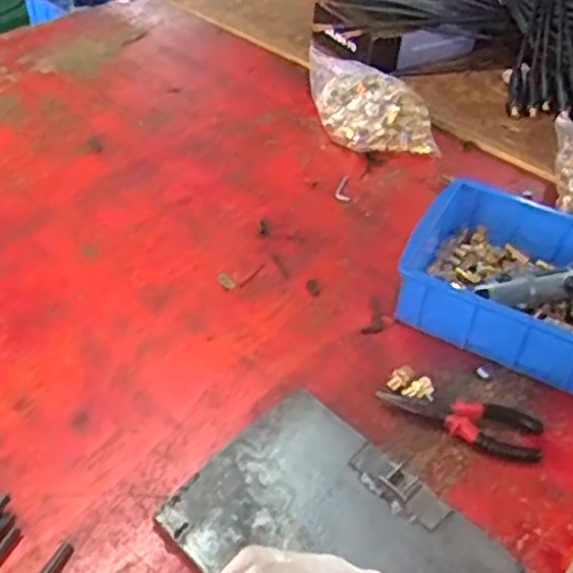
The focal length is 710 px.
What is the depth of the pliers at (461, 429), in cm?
70.1
